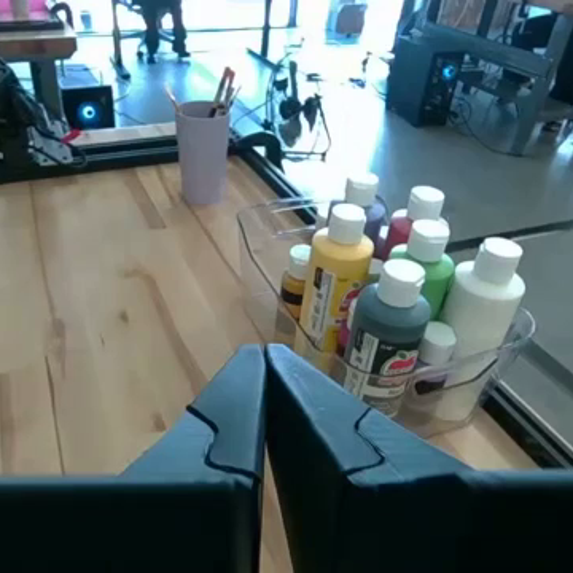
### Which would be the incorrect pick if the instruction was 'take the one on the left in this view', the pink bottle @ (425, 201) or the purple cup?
the pink bottle

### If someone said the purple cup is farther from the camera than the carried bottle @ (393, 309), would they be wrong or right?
right

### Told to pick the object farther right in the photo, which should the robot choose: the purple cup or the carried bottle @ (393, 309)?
the carried bottle

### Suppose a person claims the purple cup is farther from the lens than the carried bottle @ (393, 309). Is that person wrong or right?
right

